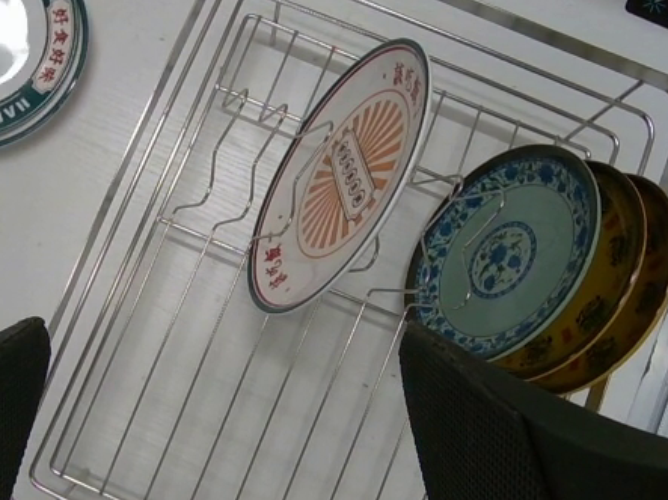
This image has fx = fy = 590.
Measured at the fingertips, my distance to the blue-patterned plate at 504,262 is 0.283 meters.
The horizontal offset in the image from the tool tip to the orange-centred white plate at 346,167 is 0.066 meters right.
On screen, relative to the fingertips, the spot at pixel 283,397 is lower.
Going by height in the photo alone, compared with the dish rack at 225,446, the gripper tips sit higher.
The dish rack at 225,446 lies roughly 0.307 meters from the fingertips.
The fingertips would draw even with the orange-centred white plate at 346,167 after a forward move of 0.197 meters.
